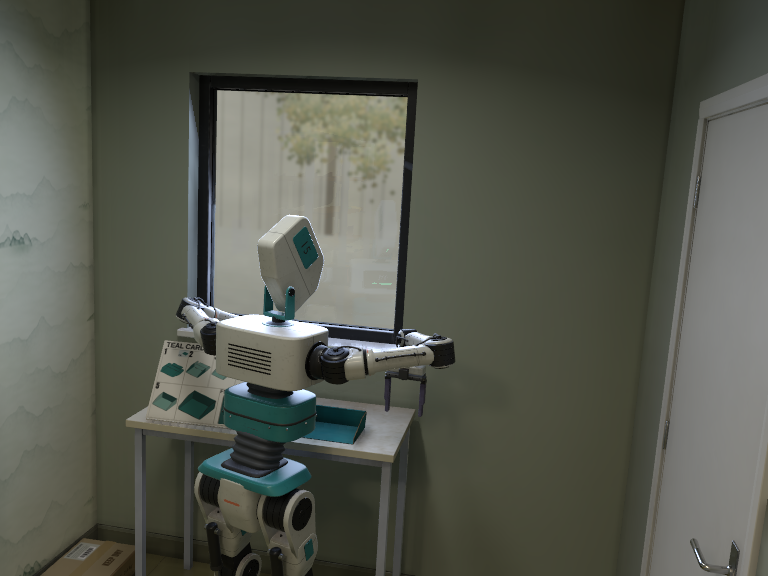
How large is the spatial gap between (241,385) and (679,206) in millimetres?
1526

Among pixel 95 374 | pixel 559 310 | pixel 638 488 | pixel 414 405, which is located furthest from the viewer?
pixel 95 374

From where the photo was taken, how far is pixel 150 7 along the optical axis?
2.847m

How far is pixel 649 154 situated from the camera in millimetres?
2562

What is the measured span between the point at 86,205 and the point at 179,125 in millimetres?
538

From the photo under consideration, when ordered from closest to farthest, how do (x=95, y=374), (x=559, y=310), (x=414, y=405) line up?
(x=559, y=310)
(x=414, y=405)
(x=95, y=374)

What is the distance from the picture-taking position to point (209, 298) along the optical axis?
311.2 centimetres

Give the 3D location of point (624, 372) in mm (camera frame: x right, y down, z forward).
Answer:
(925, 325, 2700)

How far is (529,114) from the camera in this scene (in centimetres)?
262.3

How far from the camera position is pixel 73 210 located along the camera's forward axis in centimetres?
290.7

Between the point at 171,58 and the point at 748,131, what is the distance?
7.180 ft

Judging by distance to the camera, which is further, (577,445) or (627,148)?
(577,445)

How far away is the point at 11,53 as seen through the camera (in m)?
2.487

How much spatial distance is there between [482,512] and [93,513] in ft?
5.864

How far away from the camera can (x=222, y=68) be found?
282.7 cm

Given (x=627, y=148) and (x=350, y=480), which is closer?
(x=627, y=148)

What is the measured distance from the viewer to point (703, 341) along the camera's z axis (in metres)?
1.846

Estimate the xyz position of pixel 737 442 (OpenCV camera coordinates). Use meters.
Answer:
(0.760, 0.332, 1.509)

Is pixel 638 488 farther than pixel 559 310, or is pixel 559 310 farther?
pixel 559 310

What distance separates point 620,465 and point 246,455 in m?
1.494

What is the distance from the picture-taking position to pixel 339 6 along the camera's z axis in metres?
2.699

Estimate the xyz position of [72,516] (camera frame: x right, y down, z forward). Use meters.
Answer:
(-1.370, 1.005, 3.087)

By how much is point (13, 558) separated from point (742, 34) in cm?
303.6
